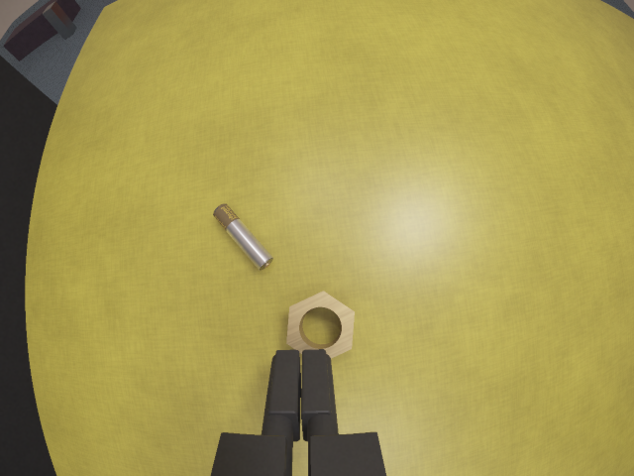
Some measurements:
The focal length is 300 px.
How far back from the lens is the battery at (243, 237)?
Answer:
0.160 m.
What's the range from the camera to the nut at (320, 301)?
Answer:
0.143 m.
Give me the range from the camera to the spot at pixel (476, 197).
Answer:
0.168 m.
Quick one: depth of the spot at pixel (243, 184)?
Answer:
0.178 m.
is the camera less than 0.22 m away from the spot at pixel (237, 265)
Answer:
Yes.
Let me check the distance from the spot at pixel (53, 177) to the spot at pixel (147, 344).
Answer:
0.185 m.
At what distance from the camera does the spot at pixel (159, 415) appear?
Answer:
0.148 m.
